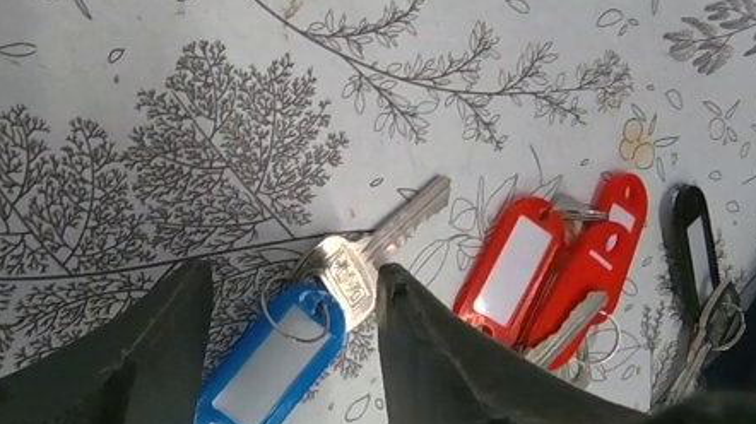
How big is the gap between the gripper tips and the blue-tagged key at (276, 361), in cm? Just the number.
2.4
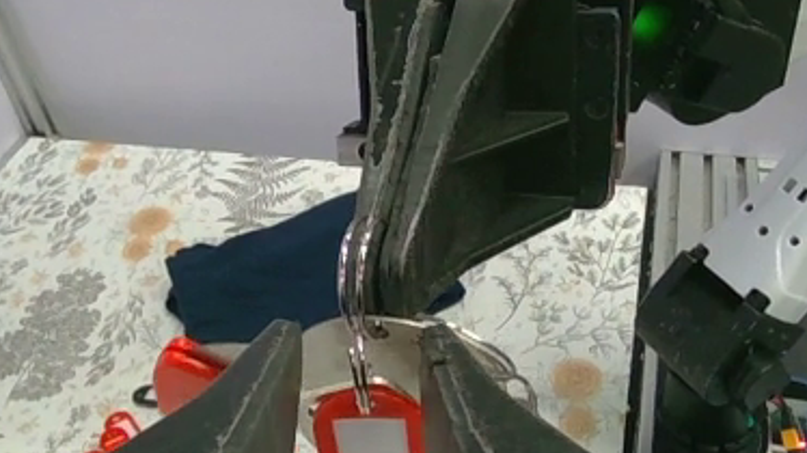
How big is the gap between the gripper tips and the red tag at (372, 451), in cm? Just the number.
2.7
